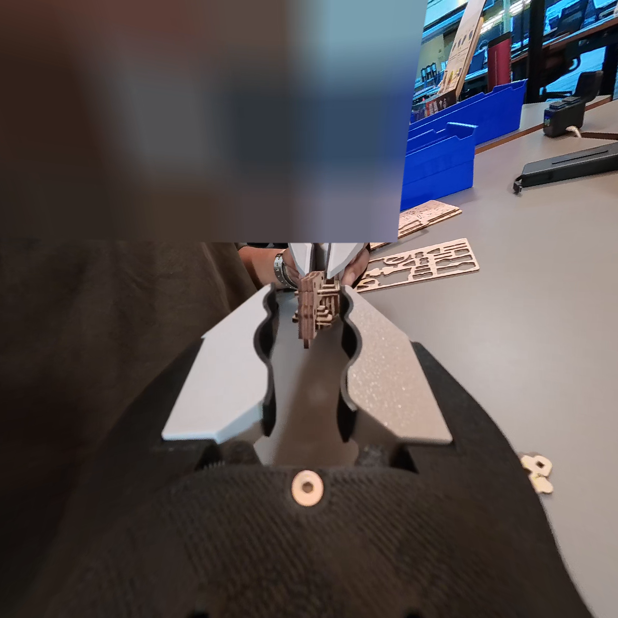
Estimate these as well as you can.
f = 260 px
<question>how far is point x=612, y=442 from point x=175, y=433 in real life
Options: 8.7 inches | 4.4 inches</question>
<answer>8.7 inches</answer>
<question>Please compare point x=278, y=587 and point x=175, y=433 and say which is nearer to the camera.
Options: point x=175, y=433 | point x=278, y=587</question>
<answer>point x=278, y=587</answer>
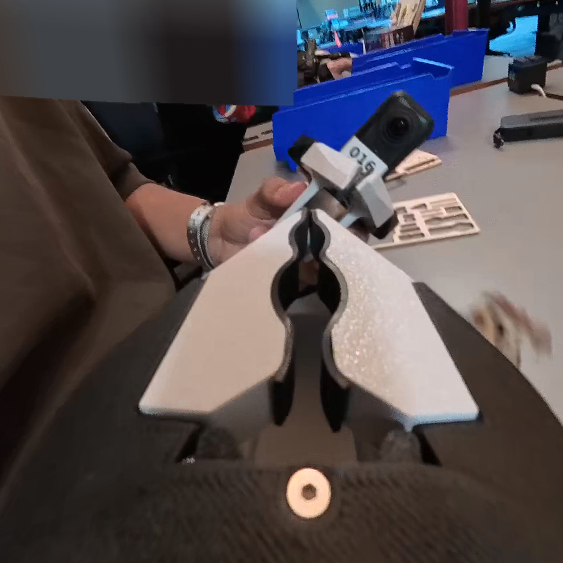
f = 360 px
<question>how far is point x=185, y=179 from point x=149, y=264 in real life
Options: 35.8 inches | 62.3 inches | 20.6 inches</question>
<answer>35.8 inches</answer>
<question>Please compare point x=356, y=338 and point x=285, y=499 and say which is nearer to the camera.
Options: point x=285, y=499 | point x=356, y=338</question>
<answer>point x=285, y=499</answer>
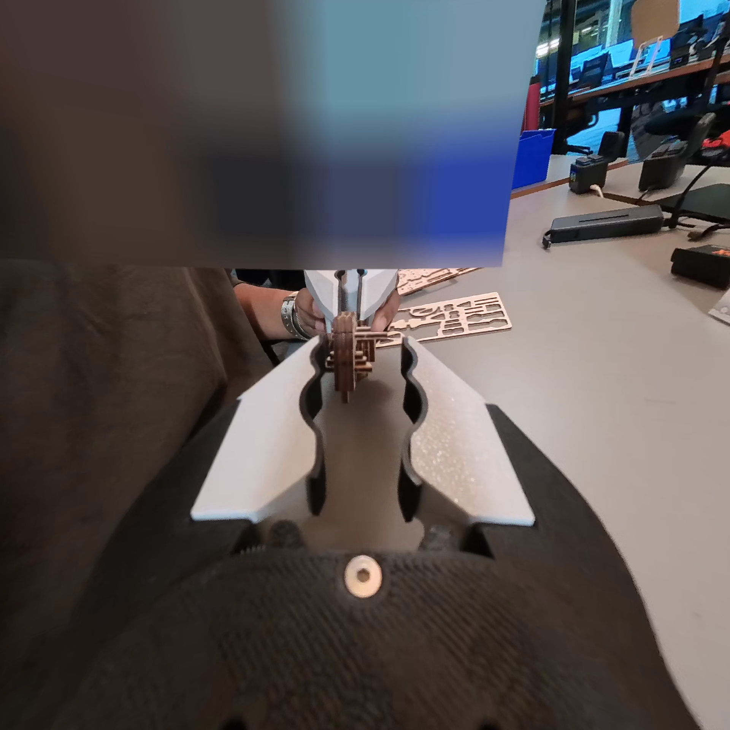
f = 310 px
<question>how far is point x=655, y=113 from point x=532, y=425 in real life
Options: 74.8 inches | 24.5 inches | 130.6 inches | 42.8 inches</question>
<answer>130.6 inches</answer>
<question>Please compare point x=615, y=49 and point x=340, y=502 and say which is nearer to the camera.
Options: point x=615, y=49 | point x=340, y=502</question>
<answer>point x=340, y=502</answer>
